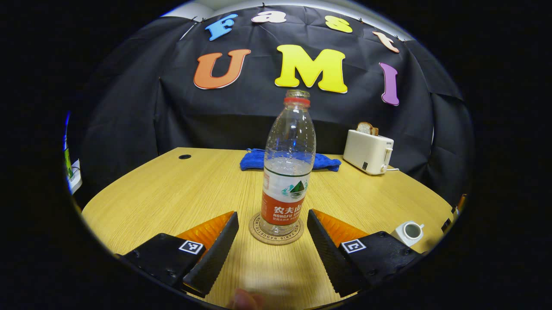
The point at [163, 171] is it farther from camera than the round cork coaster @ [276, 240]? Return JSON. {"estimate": true}
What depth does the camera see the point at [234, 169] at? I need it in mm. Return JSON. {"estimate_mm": 411}
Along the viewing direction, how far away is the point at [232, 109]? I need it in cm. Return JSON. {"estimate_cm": 55.6}
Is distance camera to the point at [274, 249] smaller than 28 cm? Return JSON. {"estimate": true}
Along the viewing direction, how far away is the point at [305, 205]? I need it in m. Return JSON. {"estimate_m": 0.259}
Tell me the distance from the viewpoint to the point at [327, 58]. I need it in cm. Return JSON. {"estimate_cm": 47.6}
